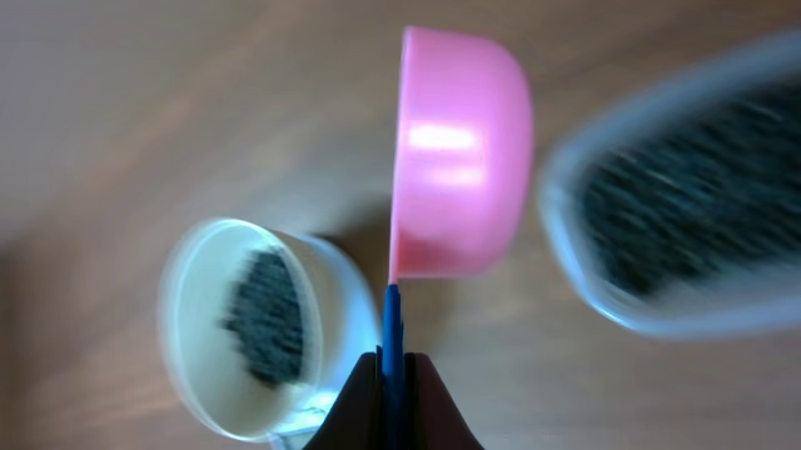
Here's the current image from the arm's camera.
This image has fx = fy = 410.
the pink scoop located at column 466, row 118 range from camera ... 3.7 in
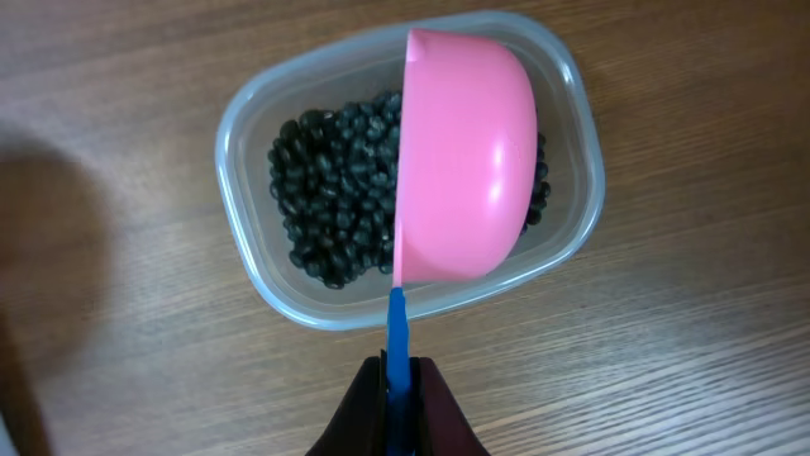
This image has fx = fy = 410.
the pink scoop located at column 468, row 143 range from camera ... 3.7 in
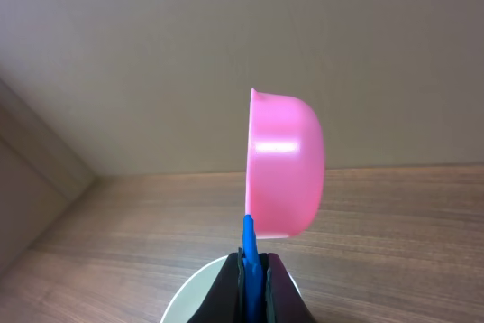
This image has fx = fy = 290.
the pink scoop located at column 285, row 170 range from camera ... 4.6 in
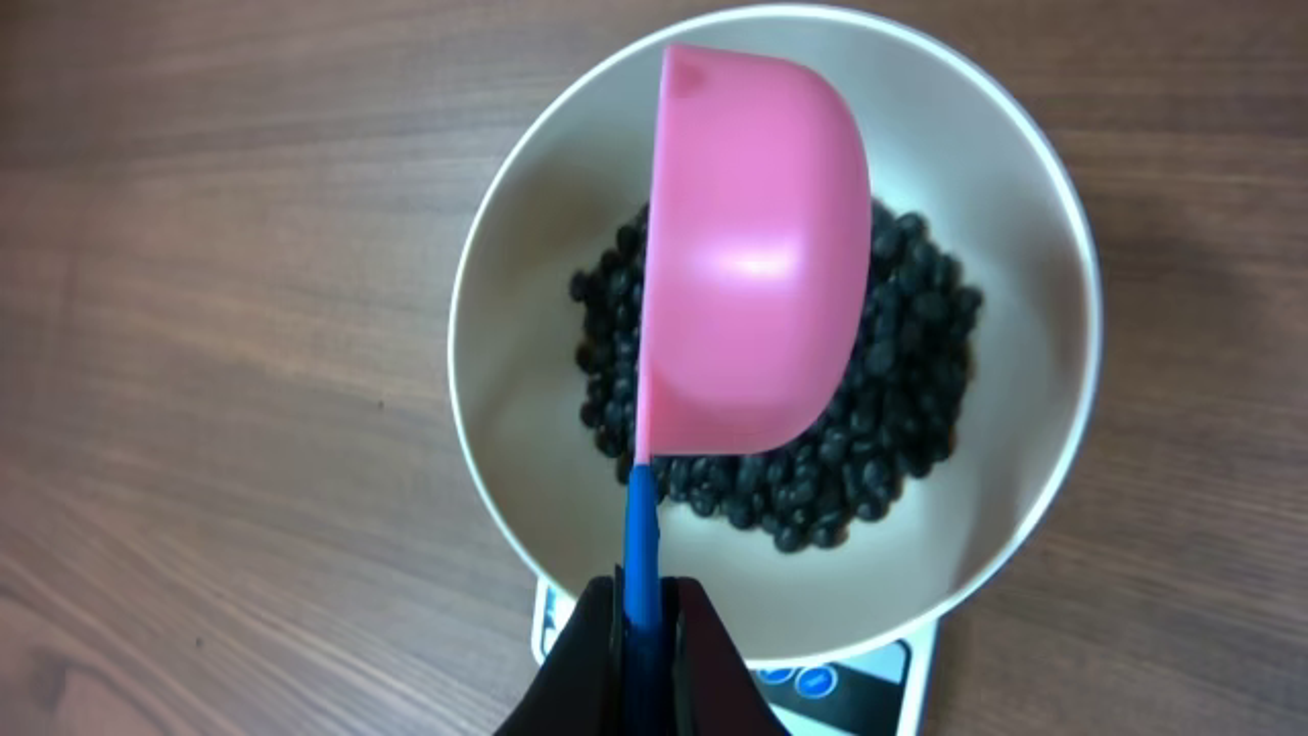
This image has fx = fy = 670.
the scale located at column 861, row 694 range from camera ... 8.9 in
